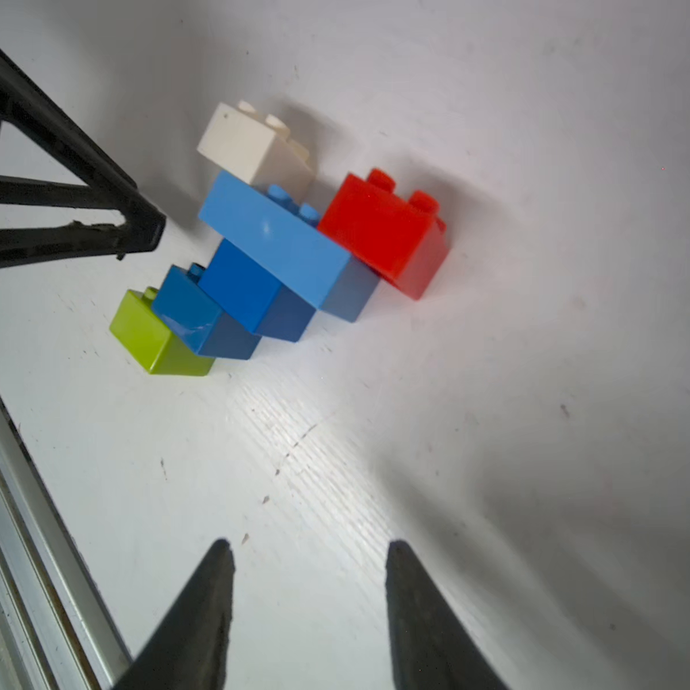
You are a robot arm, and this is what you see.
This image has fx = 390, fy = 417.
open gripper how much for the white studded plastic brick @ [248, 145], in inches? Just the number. 0.9
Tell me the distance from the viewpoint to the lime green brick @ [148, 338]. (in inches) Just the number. 6.1
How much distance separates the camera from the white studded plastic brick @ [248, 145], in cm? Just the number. 13.5
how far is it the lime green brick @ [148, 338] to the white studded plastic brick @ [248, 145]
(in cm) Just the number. 7.8
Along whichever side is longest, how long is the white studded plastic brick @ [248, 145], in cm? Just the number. 4.3
